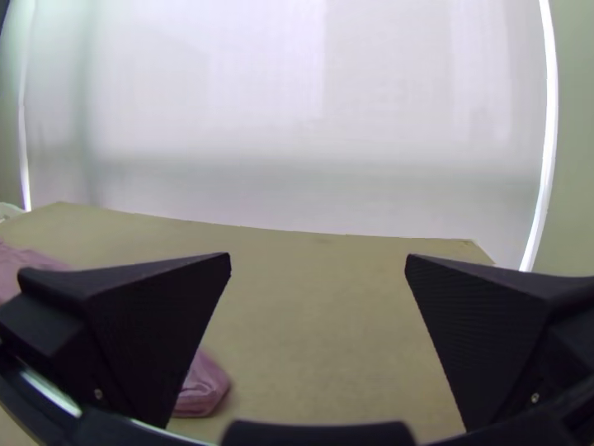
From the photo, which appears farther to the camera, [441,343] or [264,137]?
[264,137]

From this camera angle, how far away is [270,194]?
66.1 centimetres

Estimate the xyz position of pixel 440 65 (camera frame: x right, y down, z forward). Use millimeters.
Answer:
(316, -342, 496)

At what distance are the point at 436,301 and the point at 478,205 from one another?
64.4 centimetres

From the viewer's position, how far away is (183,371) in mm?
76

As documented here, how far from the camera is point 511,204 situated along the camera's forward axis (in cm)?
57.1

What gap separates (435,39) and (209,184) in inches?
25.18

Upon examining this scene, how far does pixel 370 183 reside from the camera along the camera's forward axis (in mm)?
616

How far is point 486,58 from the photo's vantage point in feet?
1.524

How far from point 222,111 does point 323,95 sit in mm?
241

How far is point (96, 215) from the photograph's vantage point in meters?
0.622

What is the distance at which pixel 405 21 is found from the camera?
1.559ft

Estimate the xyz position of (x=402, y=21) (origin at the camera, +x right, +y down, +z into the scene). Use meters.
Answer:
(0.227, -0.441, 0.476)

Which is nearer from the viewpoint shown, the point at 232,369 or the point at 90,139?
the point at 232,369

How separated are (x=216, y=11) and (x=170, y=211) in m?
0.538

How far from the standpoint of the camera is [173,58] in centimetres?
58.6

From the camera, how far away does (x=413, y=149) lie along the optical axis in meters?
0.574

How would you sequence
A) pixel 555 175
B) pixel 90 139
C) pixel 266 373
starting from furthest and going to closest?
pixel 90 139
pixel 555 175
pixel 266 373

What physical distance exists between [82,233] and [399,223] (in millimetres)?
736

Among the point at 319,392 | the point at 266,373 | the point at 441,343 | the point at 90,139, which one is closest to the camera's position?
the point at 441,343

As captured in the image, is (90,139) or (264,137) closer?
(264,137)

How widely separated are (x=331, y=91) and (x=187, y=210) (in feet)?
1.530

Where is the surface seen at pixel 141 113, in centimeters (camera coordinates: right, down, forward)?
(-43.2, -28.2, 64.9)
